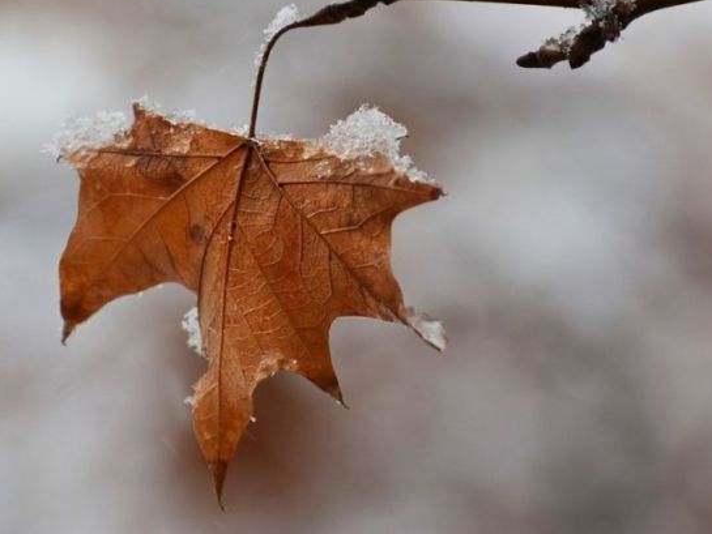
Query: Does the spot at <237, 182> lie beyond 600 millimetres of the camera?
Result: no
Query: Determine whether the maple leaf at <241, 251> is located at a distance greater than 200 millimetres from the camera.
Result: yes
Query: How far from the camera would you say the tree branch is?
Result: approx. 262 millimetres
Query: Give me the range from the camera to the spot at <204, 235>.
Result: approx. 300 millimetres
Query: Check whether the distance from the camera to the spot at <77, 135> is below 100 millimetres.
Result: no
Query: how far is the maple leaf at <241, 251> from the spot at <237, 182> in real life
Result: approx. 17 millimetres
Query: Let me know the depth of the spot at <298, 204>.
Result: approx. 290 millimetres
